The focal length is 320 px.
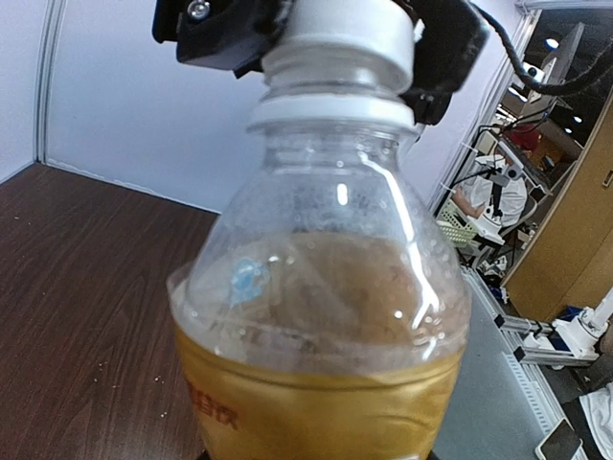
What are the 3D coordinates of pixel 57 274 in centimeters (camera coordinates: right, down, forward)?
(-38.8, 5.2, 37.9)

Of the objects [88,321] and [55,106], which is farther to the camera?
[55,106]

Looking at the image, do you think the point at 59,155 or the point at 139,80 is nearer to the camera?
the point at 139,80

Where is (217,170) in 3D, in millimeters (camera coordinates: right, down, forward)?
(-215, -155, 684)

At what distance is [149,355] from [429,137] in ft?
2.248

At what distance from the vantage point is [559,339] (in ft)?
2.372

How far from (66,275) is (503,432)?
75.3cm

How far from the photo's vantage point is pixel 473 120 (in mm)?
655

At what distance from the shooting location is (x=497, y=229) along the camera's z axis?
126.2 centimetres

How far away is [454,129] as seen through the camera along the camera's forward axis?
670 mm

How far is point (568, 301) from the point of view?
2.023 metres

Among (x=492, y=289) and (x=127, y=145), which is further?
(x=492, y=289)

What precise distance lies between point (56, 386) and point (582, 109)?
576.3cm

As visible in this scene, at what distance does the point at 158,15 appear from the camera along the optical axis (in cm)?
9.2

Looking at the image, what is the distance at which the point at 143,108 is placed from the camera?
0.598 meters

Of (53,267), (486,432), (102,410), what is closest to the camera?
(102,410)

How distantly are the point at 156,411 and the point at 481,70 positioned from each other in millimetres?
854

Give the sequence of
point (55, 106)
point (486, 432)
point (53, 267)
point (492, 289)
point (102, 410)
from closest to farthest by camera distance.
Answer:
point (102, 410), point (53, 267), point (486, 432), point (55, 106), point (492, 289)

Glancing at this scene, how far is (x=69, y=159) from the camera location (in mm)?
632

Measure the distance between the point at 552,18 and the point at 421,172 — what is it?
143.34 inches

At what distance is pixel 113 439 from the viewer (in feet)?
0.806

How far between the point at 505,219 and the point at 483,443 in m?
1.137

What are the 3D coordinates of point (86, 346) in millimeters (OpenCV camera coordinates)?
(-284, 133, 317)
